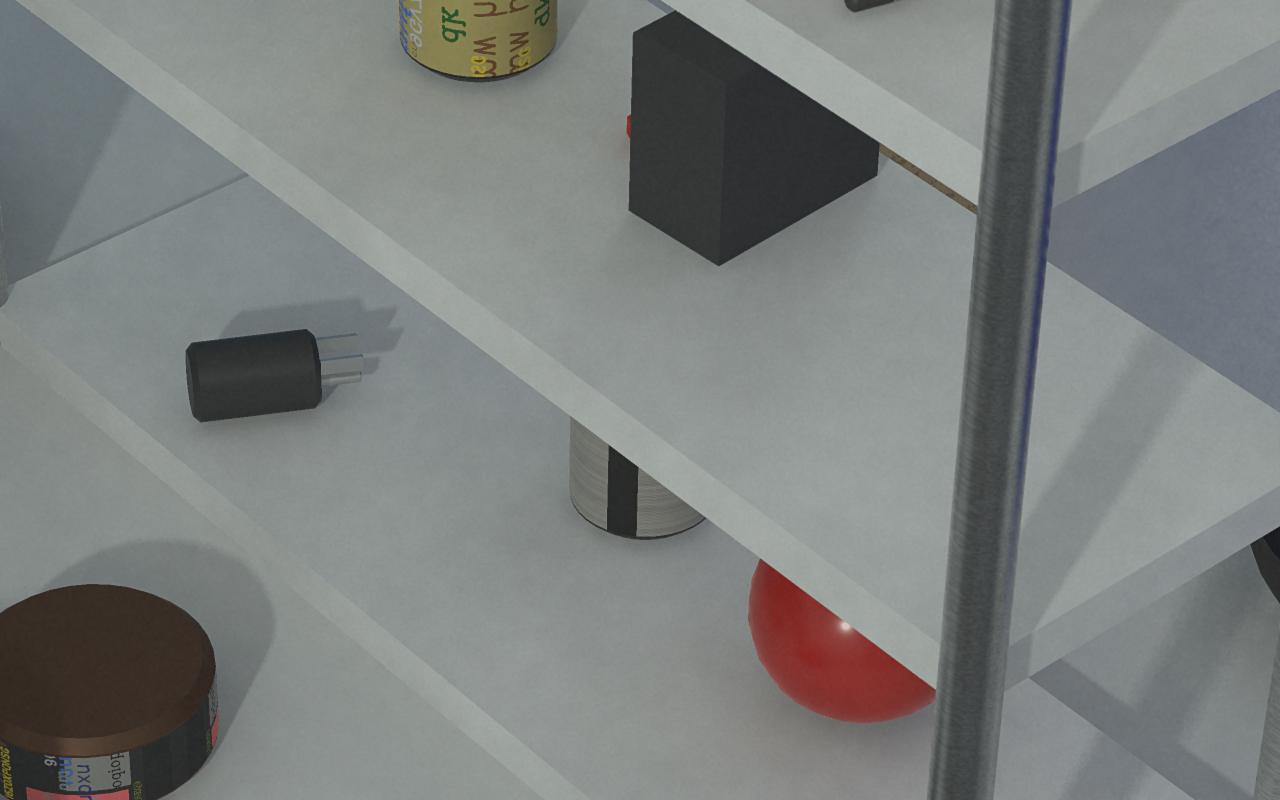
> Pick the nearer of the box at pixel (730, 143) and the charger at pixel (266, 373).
box
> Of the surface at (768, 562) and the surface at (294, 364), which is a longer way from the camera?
surface at (294, 364)
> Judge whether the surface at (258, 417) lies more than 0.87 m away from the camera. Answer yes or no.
yes
